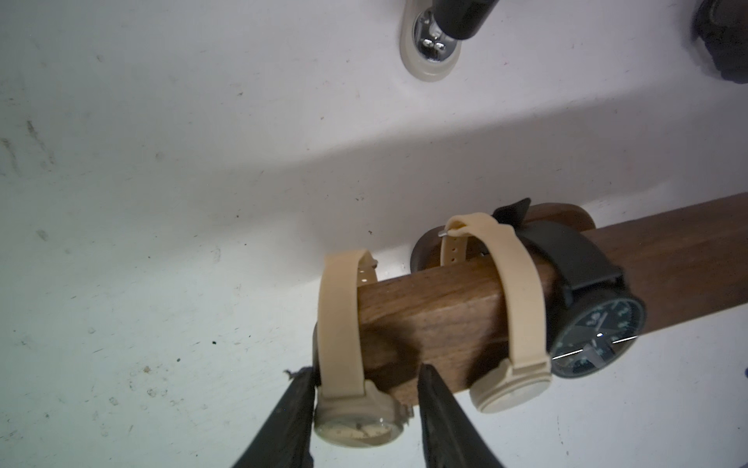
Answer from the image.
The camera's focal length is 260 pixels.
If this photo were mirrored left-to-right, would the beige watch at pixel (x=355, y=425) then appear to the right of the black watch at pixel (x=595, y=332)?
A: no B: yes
B
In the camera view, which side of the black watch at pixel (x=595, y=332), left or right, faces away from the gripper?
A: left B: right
B
